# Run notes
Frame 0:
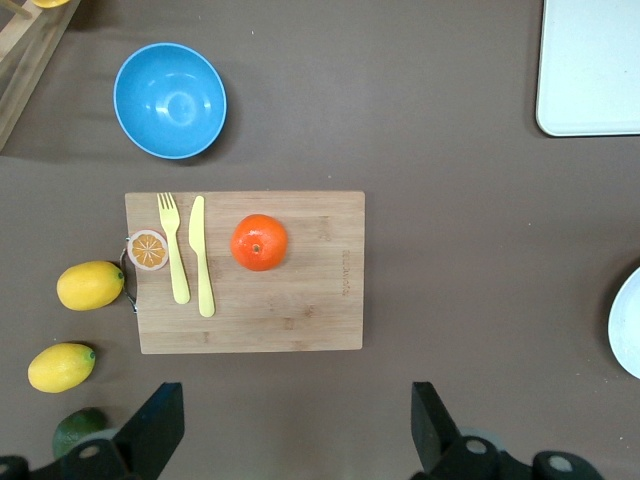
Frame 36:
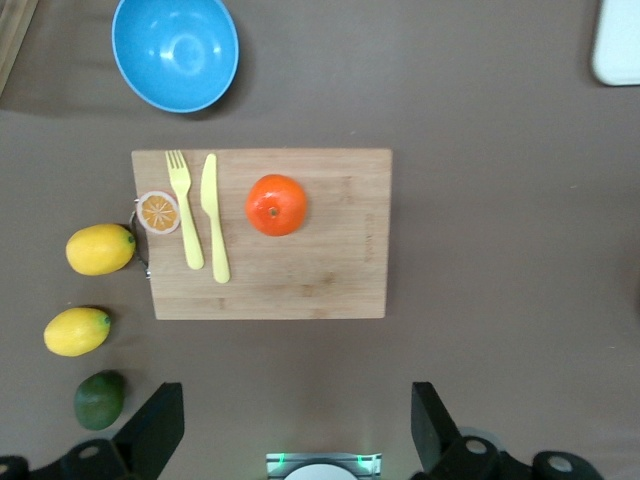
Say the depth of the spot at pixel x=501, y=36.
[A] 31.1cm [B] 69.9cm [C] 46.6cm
C

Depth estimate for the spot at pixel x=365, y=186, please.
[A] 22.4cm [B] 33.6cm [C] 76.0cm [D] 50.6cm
D

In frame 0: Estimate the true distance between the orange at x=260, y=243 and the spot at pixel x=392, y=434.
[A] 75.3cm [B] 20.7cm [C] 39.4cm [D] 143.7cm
C

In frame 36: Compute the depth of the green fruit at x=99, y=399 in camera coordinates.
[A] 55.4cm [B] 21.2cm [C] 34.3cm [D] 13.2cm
A

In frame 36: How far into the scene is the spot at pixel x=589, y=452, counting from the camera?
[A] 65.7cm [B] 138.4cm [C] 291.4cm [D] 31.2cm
A

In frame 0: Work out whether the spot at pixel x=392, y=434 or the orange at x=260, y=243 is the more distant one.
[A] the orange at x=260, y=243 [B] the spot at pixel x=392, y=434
B

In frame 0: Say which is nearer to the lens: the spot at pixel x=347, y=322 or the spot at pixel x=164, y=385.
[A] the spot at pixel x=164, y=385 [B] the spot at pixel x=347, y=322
A

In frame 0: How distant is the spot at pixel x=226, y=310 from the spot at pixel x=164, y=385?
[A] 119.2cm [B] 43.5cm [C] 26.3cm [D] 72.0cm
B

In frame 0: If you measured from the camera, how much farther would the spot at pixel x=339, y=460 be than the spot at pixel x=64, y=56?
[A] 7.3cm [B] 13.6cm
B

